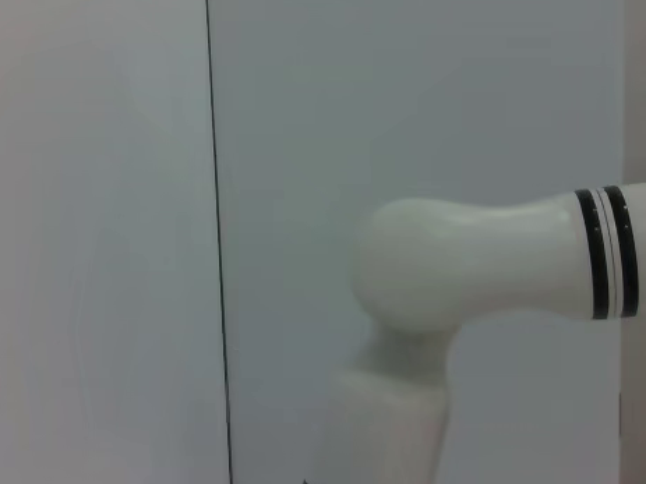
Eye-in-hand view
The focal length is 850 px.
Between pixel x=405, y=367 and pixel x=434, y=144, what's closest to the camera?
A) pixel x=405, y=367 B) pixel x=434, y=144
A) pixel x=405, y=367
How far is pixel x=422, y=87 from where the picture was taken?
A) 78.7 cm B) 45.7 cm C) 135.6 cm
A) 78.7 cm
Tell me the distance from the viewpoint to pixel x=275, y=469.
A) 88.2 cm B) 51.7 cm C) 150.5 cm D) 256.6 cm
A) 88.2 cm
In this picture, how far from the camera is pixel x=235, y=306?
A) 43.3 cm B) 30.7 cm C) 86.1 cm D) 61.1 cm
C) 86.1 cm
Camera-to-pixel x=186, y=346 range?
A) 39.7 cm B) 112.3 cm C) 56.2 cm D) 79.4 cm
D) 79.4 cm
